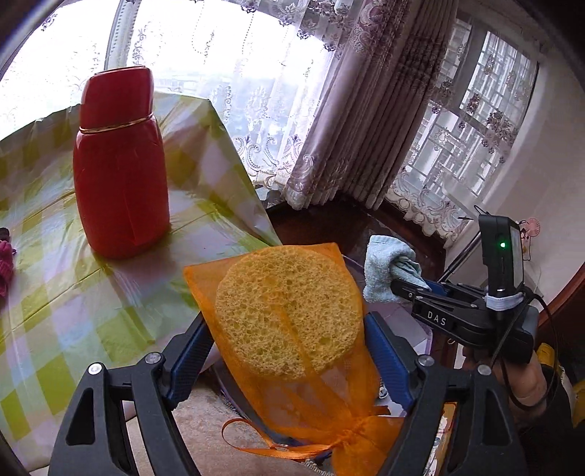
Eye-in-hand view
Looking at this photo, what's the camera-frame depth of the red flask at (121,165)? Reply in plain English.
Relative to the camera, the red flask at (121,165) sits at a depth of 0.16 m.
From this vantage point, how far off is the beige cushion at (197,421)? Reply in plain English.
The depth of the beige cushion at (197,421) is 0.14 m.
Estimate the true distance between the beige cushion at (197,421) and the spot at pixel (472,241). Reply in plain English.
The real-world distance between the beige cushion at (197,421) and the spot at pixel (472,241) is approximately 1.30 m.
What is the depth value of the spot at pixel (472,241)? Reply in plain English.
The photo places the spot at pixel (472,241) at a depth of 0.89 m.
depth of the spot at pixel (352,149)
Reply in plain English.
In camera coordinates, the spot at pixel (352,149) has a depth of 1.29 m.
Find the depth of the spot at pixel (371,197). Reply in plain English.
The spot at pixel (371,197) sits 1.69 m from the camera.
